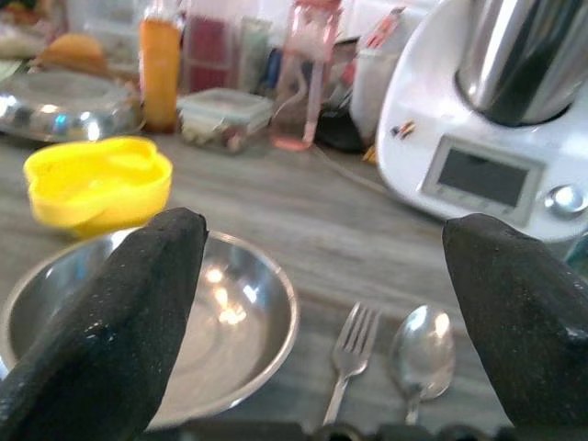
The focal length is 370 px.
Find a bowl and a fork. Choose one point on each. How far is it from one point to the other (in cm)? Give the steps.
Bowl: pixel (242, 331), depth ~ 23.4 cm
Fork: pixel (354, 344), depth ~ 25.3 cm
Gap across the image ~ 7.5 cm
Depth gap = 25.3 - 23.4 = 1.9 cm
Distance = sqrt(gap across the image**2 + depth gap**2) = sqrt(7.5**2 + 1.9**2) = 7.7 cm
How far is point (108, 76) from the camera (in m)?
0.585
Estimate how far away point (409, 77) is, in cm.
50.1
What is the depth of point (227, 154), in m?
0.530
